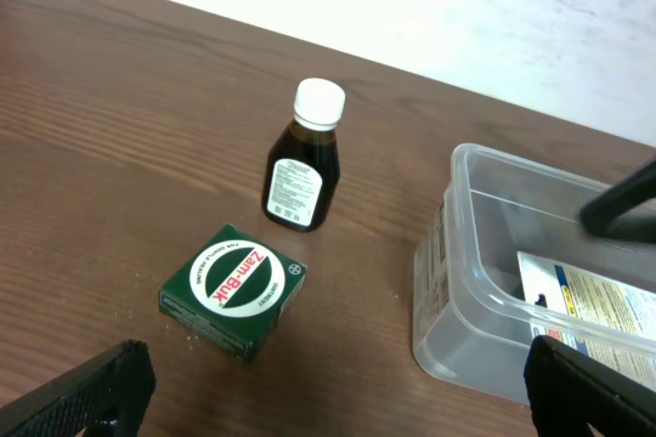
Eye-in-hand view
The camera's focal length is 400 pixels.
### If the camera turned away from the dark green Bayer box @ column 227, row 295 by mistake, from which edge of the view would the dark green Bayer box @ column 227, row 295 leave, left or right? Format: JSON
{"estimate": "left"}

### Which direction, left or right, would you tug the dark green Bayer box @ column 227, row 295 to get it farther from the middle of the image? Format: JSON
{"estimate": "left"}

